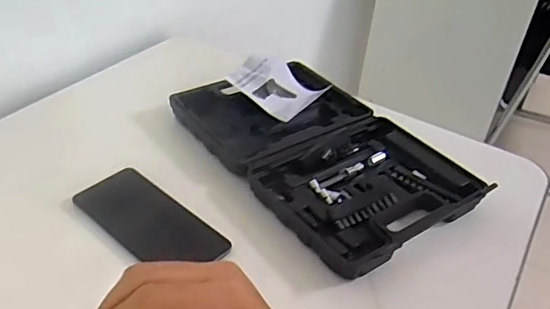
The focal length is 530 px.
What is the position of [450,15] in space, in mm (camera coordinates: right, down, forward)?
(439, -349, 1336)

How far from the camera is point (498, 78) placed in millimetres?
1355

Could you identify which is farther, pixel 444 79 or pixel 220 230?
pixel 444 79

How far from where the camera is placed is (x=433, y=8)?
134.7 centimetres

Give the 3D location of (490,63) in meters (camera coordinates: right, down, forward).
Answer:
(0.543, -0.231, 1.345)

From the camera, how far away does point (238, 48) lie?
1.44 m

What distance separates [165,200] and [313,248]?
0.16 meters

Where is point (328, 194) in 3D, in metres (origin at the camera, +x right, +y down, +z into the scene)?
(0.058, 0.043, 0.573)

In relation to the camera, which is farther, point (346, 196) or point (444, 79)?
point (444, 79)

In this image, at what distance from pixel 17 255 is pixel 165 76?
0.34 m

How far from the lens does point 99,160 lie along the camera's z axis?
1.958ft

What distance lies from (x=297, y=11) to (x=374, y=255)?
105.5 cm

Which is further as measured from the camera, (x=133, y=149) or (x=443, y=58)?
(x=443, y=58)

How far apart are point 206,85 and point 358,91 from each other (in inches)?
37.44

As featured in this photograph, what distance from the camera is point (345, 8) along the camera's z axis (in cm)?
149.1

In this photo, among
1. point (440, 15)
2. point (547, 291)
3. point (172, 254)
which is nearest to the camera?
point (172, 254)

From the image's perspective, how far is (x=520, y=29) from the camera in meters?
1.26

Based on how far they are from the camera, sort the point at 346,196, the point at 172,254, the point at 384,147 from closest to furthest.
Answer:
the point at 172,254 → the point at 346,196 → the point at 384,147

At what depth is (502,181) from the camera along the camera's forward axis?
0.70m

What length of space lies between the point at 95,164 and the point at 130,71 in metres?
0.19

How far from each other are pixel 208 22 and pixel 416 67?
22.42 inches

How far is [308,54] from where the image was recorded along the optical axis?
1.47 m

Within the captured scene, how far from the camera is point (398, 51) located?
4.745ft
